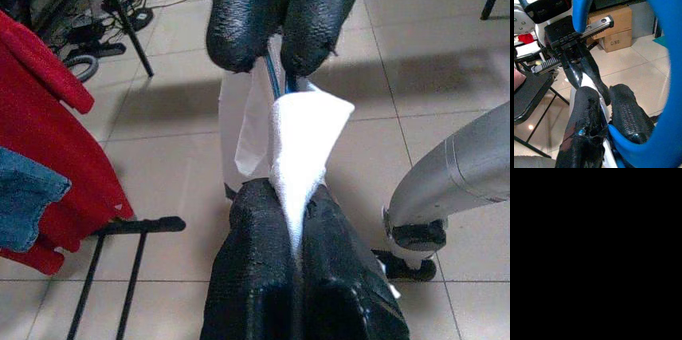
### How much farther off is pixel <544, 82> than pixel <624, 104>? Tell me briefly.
Approximately 791 millimetres.

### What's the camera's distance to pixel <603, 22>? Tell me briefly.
175 millimetres from the camera.

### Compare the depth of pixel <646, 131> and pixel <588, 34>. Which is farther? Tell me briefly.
Pixel <588, 34> lies farther out.

